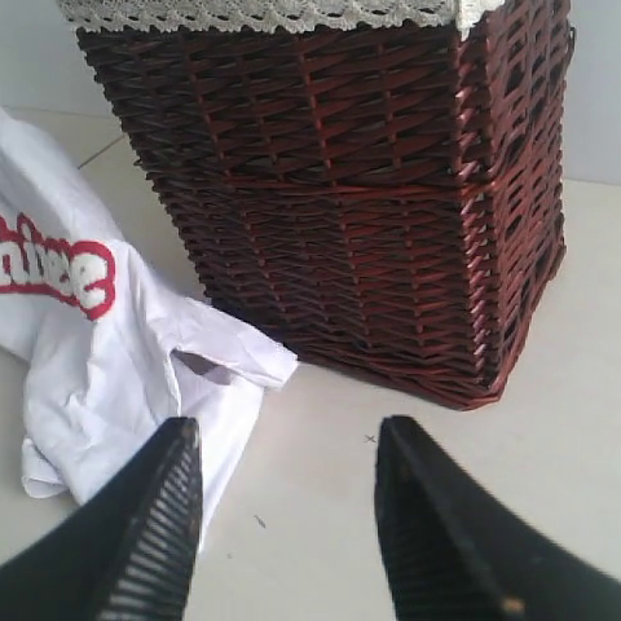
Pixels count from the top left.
From the lens, the cloth seen at x=124, y=375 is about 54 cm away.
The straight-line distance between the gripper tips and the basket seen at x=357, y=181 is 30 cm.
The arm's lateral step to align the jaws with the cloth seen at x=124, y=375 is 13 cm to the left.
